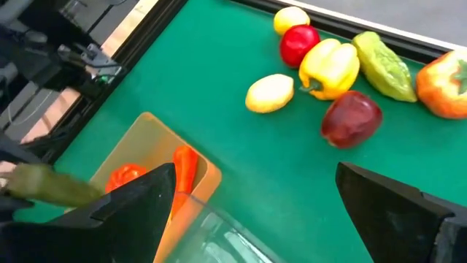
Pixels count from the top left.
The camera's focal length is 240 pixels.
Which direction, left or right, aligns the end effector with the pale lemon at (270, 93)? Right.
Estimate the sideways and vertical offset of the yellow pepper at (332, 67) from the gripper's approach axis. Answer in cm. Right by 11.8cm, then up by 2.5cm.
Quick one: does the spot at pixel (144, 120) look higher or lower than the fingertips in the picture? Higher.
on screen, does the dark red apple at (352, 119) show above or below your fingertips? Above.
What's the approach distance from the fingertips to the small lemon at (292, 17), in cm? Roughly 35.7cm.
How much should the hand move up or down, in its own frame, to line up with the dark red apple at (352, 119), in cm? Down by 3.4cm.
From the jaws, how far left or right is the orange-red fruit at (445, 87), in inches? Right by 9.1in.
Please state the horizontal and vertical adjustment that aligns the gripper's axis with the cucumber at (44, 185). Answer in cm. Left by 19.6cm, then down by 7.1cm.
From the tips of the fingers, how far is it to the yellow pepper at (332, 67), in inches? Roughly 10.6in.
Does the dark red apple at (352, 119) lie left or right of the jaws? Right.
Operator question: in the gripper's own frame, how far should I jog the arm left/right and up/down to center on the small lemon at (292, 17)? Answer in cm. Right by 8.3cm, then up by 9.8cm.
